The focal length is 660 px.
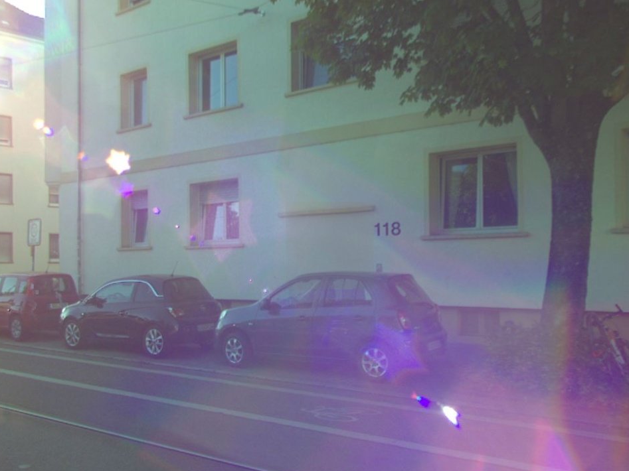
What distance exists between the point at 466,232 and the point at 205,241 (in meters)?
6.68

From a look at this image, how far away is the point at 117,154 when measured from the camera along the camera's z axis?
17.6m

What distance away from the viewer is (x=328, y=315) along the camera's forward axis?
9740 millimetres

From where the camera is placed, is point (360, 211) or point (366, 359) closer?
point (366, 359)

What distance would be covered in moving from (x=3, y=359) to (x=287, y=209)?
6.47m

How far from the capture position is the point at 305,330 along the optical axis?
987 cm

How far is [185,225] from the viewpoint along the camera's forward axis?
1601 centimetres

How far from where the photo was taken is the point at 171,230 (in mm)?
16282

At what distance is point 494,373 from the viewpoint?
8447mm

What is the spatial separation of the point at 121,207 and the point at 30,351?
229 inches

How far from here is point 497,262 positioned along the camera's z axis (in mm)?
11881

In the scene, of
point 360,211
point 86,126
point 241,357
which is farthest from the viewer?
point 86,126

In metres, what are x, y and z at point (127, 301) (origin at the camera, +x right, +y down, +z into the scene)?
(-3.50, 1.20, 12.01)

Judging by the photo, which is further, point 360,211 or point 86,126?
point 86,126

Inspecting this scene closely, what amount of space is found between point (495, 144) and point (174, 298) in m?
6.25

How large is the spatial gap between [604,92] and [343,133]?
18.5 feet

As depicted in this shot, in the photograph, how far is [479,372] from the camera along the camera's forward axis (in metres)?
8.74

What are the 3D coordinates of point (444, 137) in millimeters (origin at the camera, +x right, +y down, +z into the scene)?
(2293, -1713, 12466)

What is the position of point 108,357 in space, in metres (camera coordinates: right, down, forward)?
(-3.81, 2.19, 11.79)

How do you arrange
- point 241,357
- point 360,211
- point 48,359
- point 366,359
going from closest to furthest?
point 366,359, point 241,357, point 48,359, point 360,211

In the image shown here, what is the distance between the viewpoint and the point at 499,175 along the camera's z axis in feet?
47.5

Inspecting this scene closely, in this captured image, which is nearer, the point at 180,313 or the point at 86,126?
the point at 180,313

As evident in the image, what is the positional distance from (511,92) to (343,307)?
3537 mm
